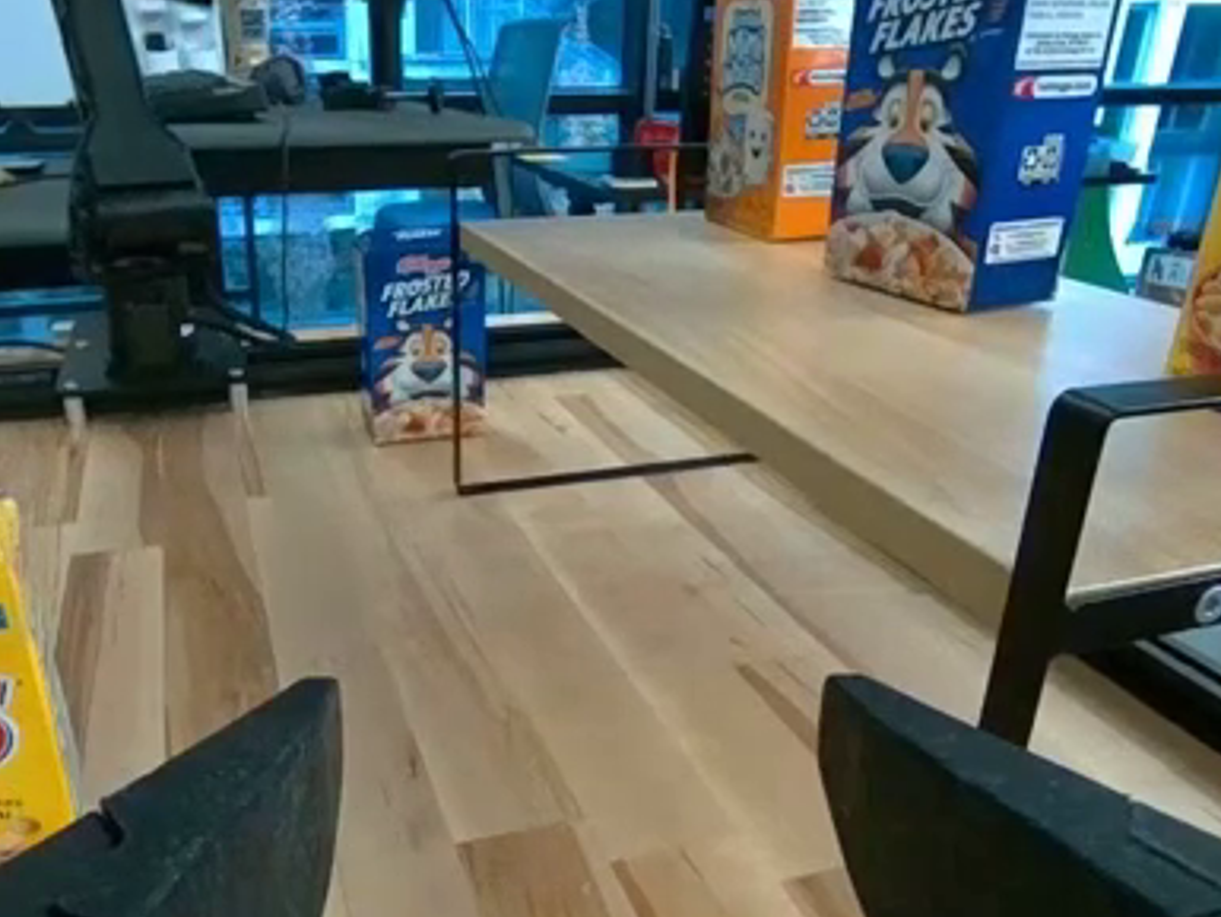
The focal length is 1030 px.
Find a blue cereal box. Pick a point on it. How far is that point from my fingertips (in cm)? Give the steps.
Where the fingertips would meet: pixel (597, 715), depth ~ 10.9 cm
Blue cereal box: pixel (978, 42), depth ~ 31.4 cm
Ahead = object depth - fingertip depth = 31.4 - 10.9 = 20.5 cm
Right of the fingertips ~ 13.8 cm
Down from the fingertips ~ -17.1 cm
Straight-line distance = sqrt(ahead**2 + right**2 + down**2) = sqrt(20.5**2 + 13.8**2 + (-17.1)**2) = 30.1 cm
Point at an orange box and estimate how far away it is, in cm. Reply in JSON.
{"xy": [788, 125], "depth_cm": 44.0}
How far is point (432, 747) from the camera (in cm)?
37.2
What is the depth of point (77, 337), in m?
0.781
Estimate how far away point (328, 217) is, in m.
1.124
